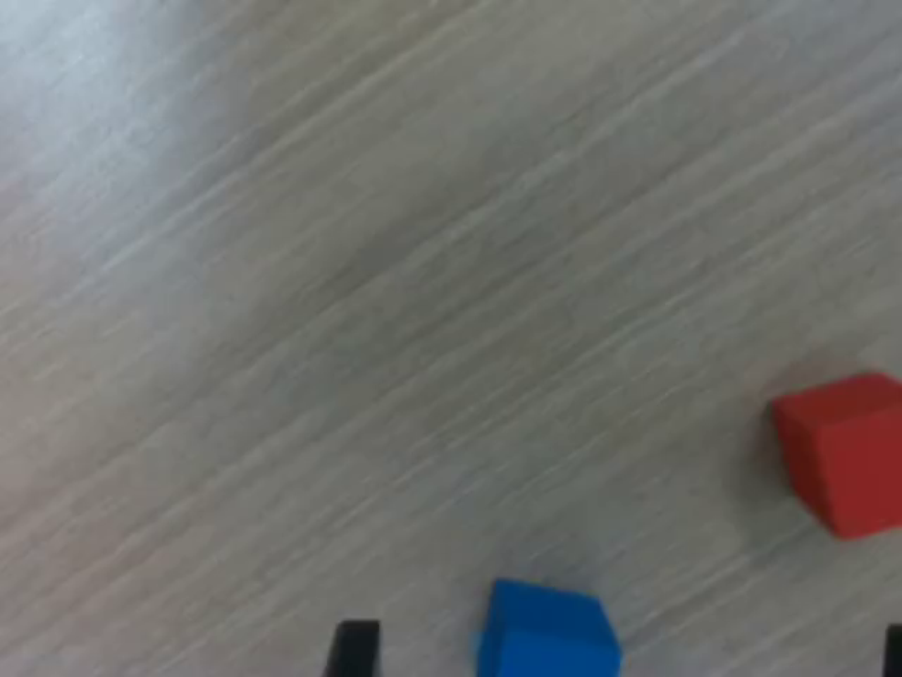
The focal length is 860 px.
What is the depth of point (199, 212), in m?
0.194
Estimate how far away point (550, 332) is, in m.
0.197
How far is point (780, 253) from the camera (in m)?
0.194
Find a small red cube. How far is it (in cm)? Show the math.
Pixel: (837, 429)
Opposite edges: (833, 384), (867, 533)
Size in pixels = √((867 − 833)² + (533 − 384)²) = 153 px
Actual size ≈ 3.4 cm
Distance from the camera = focal length × actual size ÷ size in pixels = 860 × 3.4 ÷ 153 = 19.1 cm
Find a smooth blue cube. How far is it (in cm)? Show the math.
Pixel: (543, 631)
Opposite edges: (485, 628), (610, 628)
Size in pixels = 610 − 485 = 125 px
Actual size ≈ 2.9 cm
Distance from the camera = focal length × actual size ÷ size in pixels = 860 × 2.9 ÷ 125 = 20.0 cm
